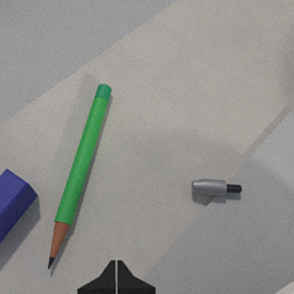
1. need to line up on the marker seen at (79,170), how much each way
0.9 inches to the left, then 1.6 inches up.
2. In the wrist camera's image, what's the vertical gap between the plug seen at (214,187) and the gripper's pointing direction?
1.2 inches up.
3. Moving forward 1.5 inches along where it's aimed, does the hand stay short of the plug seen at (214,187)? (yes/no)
Yes.
